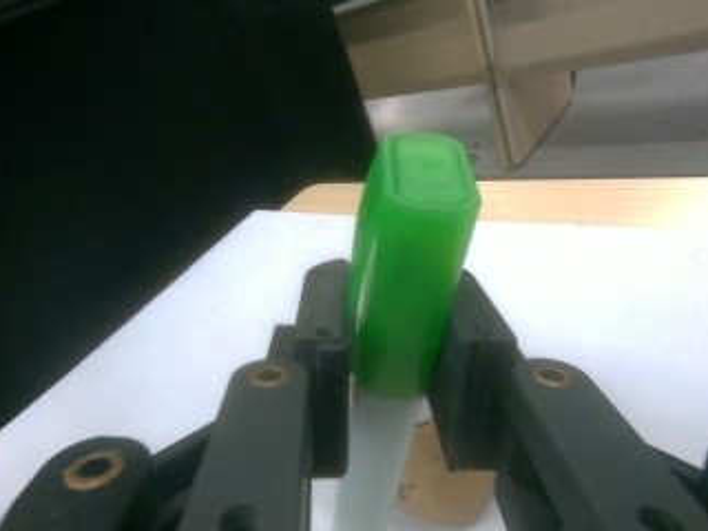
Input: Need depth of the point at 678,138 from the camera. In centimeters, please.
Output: Roughly 165.1 centimeters.
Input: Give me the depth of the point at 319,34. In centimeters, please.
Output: Maybe 115.2 centimeters.
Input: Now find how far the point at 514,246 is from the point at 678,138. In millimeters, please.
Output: They're about 1661 millimeters apart.
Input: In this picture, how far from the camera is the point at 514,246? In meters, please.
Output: 0.375 meters, roughly.
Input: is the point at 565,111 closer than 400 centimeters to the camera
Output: yes
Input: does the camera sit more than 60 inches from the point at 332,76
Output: no
